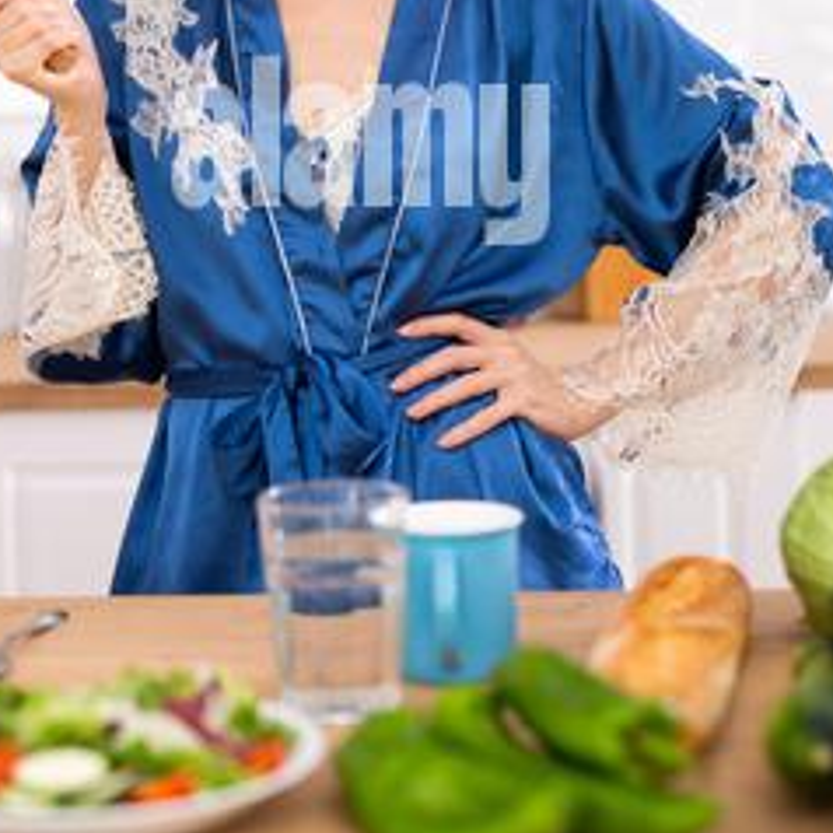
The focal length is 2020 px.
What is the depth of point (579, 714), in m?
0.911
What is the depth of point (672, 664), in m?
1.056
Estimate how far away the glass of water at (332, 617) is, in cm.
107.2
